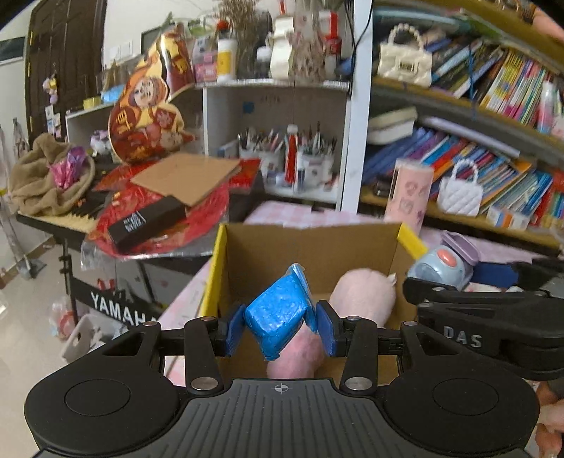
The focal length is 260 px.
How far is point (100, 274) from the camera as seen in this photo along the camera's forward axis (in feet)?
3.733

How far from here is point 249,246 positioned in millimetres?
325

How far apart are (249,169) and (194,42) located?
60.5cm

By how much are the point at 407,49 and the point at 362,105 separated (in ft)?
0.594

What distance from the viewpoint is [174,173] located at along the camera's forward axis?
62.3 cm

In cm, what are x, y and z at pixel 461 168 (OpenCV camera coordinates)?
(46.0, -19.4, 54.5)

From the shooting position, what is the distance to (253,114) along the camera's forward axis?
857 mm

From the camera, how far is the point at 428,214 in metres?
0.590

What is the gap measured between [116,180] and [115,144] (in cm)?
11.6

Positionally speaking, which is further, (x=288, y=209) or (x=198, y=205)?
(x=288, y=209)

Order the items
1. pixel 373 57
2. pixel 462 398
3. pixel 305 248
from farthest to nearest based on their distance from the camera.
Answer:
pixel 373 57 > pixel 305 248 > pixel 462 398

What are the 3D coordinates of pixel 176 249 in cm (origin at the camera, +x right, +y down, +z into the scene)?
(-18.9, 1.0, 44.2)

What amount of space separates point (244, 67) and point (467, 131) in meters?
0.620

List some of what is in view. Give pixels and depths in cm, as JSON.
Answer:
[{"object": "open yellow box", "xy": [215, 268], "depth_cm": 24.1}, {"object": "pink plush toy", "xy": [363, 292], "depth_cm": 28.2}, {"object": "crumpled blue packet", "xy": [280, 312], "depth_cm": 14.0}]

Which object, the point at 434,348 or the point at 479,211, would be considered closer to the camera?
the point at 434,348

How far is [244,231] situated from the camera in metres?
0.315

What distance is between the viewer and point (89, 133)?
88.4 cm

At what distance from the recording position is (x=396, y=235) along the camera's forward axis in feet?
1.100
